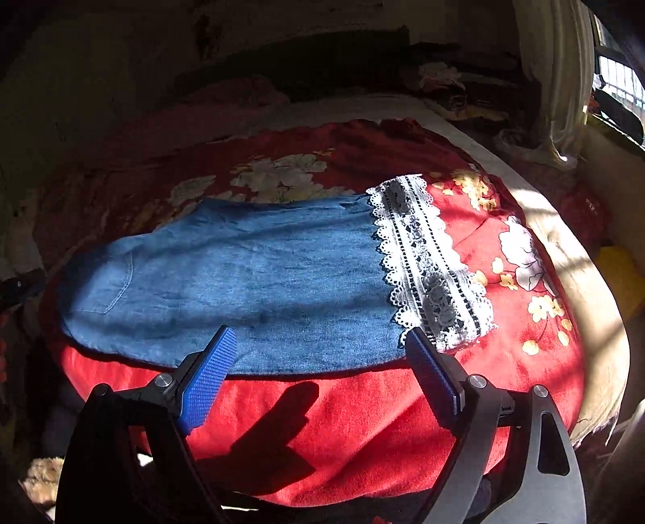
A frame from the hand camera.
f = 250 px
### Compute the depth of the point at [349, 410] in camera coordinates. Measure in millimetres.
136 millimetres.

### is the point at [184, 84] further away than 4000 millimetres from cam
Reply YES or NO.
NO

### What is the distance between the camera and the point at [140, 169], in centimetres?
Maybe 63.4 centimetres.

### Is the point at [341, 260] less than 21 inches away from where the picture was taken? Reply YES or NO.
YES

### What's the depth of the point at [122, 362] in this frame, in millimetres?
That's 174 millimetres.

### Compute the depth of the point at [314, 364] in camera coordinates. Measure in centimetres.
Roughly 15.8 centimetres.

